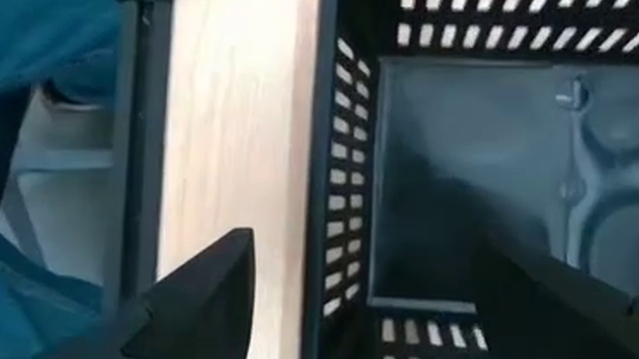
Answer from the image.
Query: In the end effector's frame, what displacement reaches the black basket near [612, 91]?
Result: right 8.8cm / up 1.1cm / forward 8.2cm
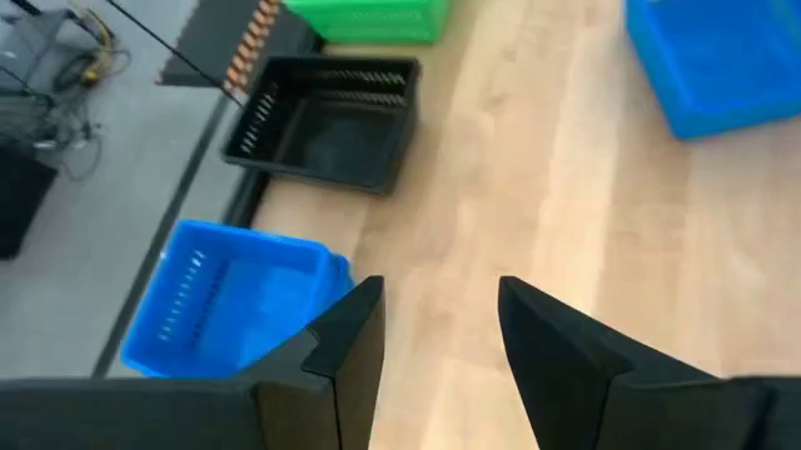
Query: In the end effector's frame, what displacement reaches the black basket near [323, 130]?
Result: left 8.8cm / up 1.2cm / forward 30.0cm
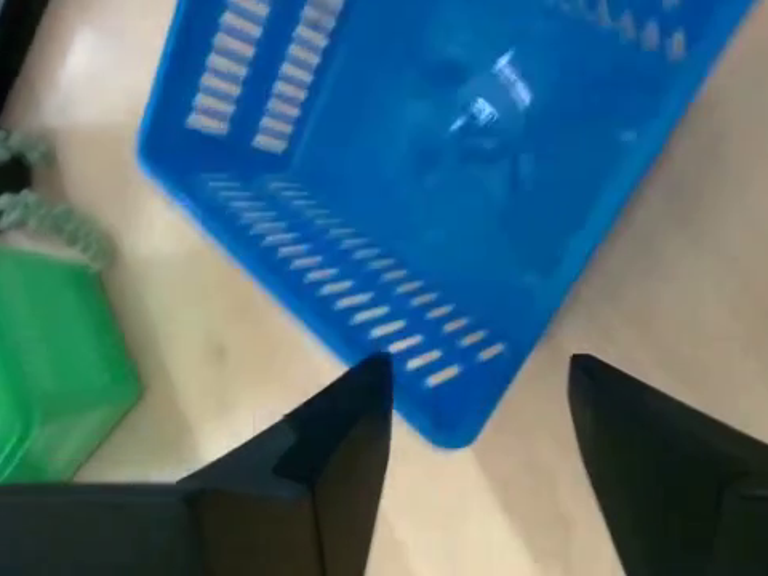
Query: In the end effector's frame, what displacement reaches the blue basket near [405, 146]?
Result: left 2.1cm / up 4.2cm / forward 9.0cm
